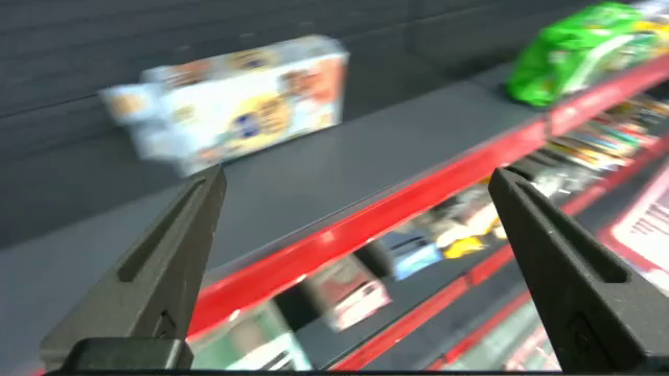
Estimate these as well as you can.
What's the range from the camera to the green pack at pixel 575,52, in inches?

It's about 18.1 in away.

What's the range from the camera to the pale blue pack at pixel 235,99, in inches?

It's about 14.6 in away.

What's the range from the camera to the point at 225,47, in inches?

It's about 20.0 in away.

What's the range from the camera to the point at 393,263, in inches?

It's about 29.5 in away.

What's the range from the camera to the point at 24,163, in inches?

It's about 17.2 in away.

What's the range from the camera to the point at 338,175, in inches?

It's about 15.8 in away.

